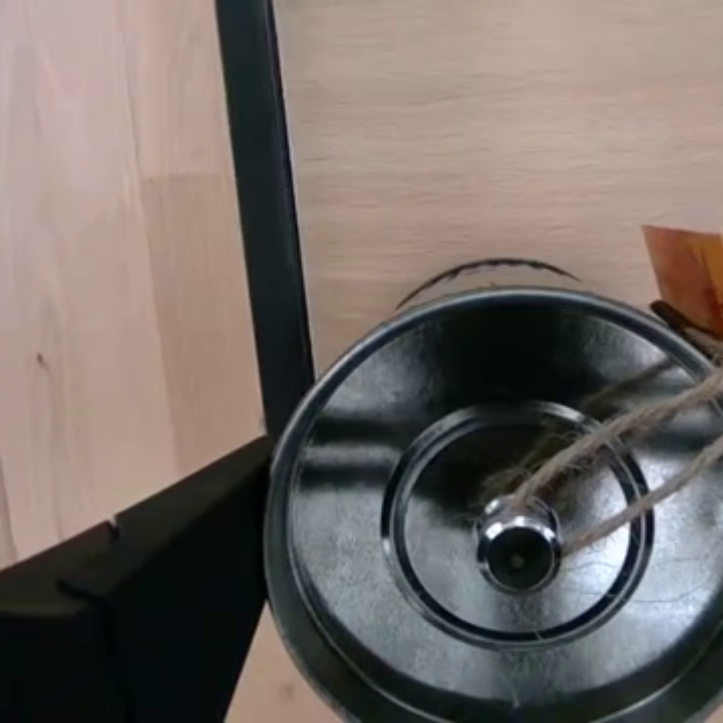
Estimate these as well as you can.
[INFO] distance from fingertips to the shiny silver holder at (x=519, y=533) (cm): 3
